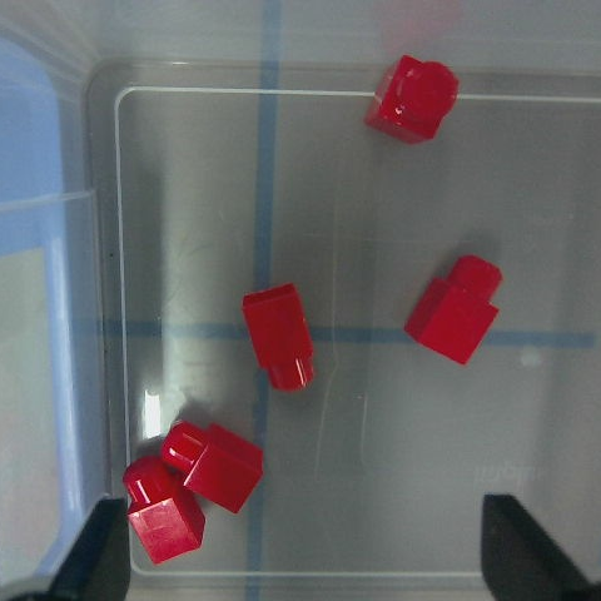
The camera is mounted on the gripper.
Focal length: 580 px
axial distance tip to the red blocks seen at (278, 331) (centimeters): 16
